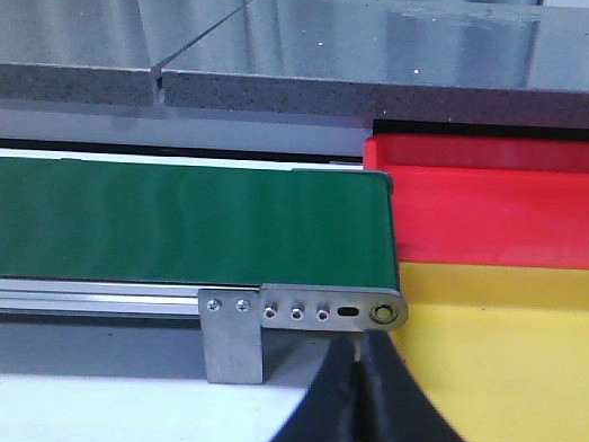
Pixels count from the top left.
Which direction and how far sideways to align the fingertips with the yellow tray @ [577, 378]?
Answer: right: 13.1 centimeters
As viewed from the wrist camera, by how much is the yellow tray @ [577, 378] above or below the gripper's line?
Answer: down: 13.8 centimeters
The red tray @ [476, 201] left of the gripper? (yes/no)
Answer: no
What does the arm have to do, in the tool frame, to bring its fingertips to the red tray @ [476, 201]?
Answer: right: 11.2 centimeters, down: 9.8 centimeters and forward: 42.1 centimeters
